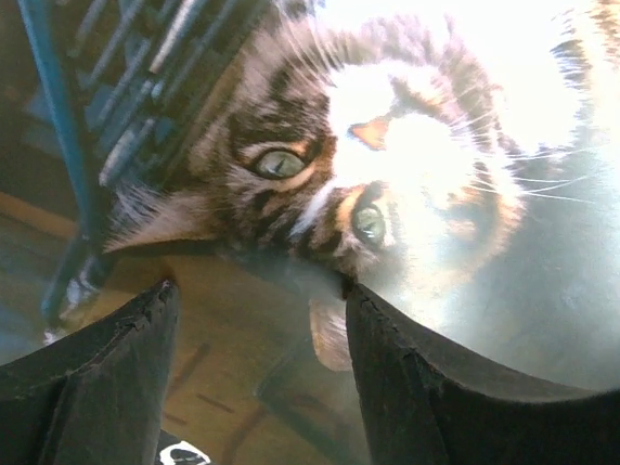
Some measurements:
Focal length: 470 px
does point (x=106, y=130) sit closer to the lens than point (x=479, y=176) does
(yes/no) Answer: yes
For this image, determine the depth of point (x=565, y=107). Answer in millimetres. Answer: 126 mm
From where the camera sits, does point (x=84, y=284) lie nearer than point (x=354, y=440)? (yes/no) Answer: yes
